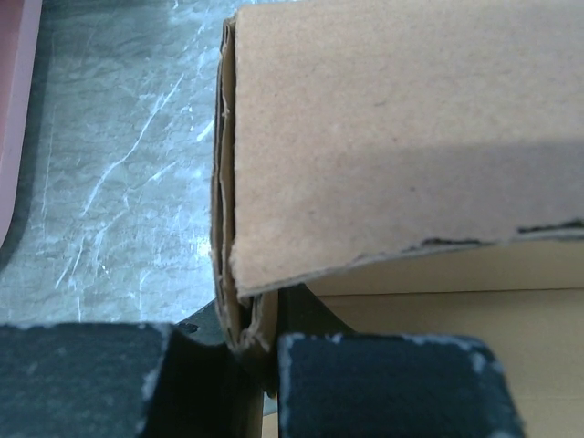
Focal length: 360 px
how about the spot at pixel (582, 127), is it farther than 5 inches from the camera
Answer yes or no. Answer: No
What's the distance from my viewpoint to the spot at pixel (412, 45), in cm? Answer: It's roughly 7.9 centimeters from the lens.
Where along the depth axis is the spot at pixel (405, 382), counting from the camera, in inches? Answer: Looks like 1.2 inches.
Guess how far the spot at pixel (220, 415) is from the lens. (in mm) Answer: 57 millimeters or so.
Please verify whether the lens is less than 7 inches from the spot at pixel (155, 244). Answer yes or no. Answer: No
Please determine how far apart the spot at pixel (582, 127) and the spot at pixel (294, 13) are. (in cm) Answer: Estimated: 6.7 centimeters.
